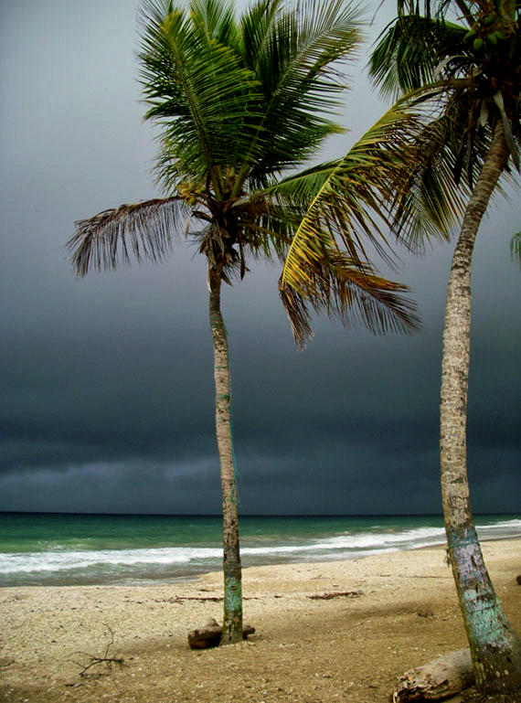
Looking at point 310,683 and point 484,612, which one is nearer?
point 484,612

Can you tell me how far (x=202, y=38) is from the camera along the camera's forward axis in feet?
20.3

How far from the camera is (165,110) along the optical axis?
263 inches

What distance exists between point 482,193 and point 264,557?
843 inches

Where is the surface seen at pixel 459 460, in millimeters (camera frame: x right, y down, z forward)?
(1544, 845, 4191)

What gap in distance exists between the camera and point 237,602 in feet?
21.2

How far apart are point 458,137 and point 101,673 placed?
678 centimetres

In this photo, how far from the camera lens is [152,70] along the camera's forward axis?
20.9 ft

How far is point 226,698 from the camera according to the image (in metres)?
4.48

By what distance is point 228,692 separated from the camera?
4.61m

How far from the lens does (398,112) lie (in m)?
5.12

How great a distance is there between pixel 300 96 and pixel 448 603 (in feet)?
24.8

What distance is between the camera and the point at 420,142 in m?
5.58

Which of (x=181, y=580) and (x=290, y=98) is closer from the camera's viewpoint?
(x=290, y=98)

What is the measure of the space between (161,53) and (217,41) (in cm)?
102

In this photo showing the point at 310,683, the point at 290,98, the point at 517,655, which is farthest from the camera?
the point at 290,98

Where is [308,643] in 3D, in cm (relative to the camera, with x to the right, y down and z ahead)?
(54, 329, 609)

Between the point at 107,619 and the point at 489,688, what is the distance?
6.95m

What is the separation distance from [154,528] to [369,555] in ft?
126

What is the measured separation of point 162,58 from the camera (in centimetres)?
617

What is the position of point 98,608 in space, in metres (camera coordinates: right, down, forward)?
(-3.04, 4.81, 10.12)

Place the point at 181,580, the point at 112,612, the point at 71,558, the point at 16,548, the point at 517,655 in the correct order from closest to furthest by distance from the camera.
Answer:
the point at 517,655 → the point at 112,612 → the point at 181,580 → the point at 71,558 → the point at 16,548

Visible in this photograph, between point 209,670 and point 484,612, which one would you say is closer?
point 484,612
